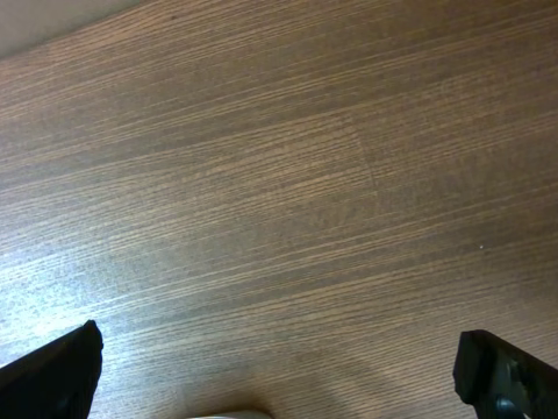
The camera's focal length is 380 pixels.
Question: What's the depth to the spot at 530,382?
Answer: approximately 70 mm

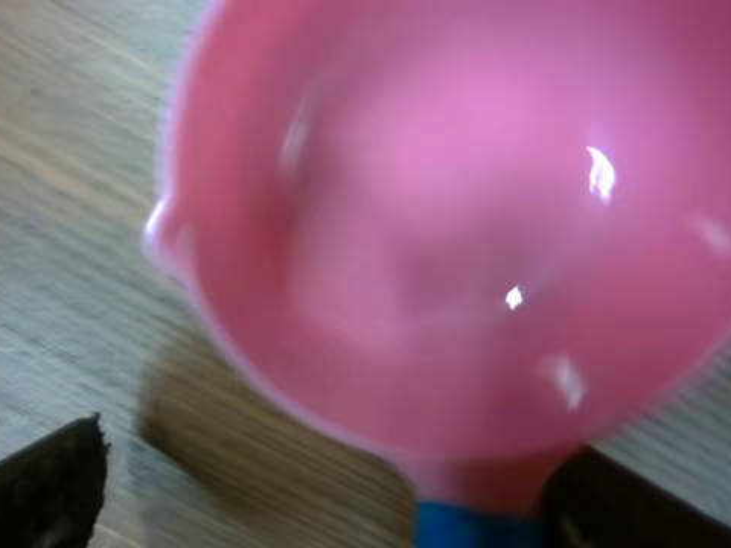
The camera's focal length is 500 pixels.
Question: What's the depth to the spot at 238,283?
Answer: approximately 92 mm

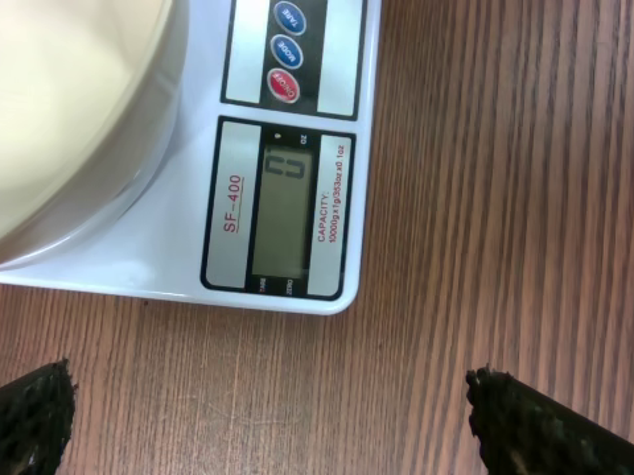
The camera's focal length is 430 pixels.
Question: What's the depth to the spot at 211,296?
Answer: approximately 160 mm

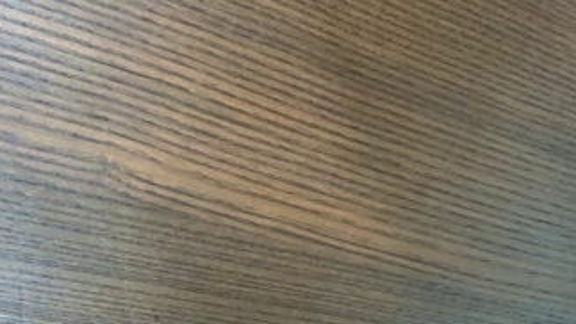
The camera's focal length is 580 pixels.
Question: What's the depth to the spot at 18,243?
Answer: approximately 162 mm

